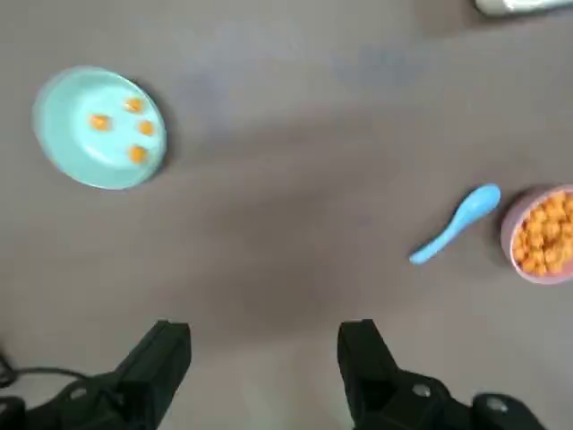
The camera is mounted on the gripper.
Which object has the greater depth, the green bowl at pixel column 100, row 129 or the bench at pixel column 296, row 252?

The bench is the more distant one.

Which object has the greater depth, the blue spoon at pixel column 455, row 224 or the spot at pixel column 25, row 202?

The blue spoon at pixel column 455, row 224 is the more distant one.

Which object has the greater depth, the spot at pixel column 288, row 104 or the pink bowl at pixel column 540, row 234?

The pink bowl at pixel column 540, row 234 is the more distant one.

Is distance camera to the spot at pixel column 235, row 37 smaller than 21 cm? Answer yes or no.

no

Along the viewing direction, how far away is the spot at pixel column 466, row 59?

It's 413 mm away.

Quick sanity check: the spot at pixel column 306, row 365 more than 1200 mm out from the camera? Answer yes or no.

no

